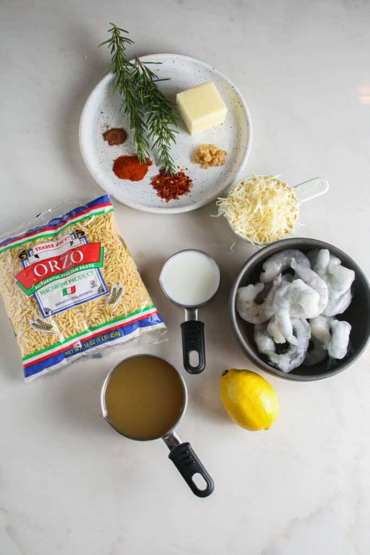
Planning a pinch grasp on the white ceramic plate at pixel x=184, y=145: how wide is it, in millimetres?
I'd estimate 211 millimetres.
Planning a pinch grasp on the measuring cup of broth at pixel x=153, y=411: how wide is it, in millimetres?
I'd estimate 87 millimetres.
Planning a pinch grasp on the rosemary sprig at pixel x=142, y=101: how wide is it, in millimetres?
I'd estimate 54 millimetres.
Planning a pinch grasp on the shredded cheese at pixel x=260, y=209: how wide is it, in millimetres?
I'd estimate 93 millimetres.
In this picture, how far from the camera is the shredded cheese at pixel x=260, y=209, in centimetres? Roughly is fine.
I'd estimate 73 centimetres.
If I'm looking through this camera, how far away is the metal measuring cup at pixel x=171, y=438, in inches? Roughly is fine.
Approximately 28 inches.
